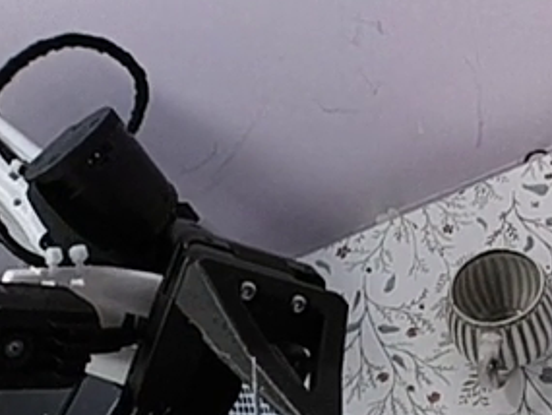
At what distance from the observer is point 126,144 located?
0.309m

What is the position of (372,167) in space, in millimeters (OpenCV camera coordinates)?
(118, -49, 804)

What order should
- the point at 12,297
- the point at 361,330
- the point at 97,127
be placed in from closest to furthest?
1. the point at 12,297
2. the point at 97,127
3. the point at 361,330

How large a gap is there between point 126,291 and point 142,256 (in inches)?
2.25

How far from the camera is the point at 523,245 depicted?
656 millimetres

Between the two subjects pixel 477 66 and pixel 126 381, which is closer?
pixel 126 381

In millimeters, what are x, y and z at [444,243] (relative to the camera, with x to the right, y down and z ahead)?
(183, 38, 703)

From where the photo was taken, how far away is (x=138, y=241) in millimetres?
313

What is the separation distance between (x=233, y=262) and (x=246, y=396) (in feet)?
0.168

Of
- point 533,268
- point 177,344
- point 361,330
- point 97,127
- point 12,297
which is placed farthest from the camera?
point 361,330

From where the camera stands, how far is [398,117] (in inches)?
30.34

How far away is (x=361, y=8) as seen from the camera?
0.689 m

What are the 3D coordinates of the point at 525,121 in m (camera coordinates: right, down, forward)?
(0.316, -0.113, 0.796)

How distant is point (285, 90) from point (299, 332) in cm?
51.9

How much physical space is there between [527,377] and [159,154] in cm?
46.2

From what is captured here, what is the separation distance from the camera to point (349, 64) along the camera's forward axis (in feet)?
2.376

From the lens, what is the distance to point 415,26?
70.8 centimetres

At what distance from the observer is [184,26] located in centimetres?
67.0

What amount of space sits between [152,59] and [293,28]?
0.503ft

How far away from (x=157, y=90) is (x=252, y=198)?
0.182 m

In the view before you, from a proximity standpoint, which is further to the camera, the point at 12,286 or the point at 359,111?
the point at 359,111

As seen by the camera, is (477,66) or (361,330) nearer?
(361,330)

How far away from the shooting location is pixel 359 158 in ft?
2.601
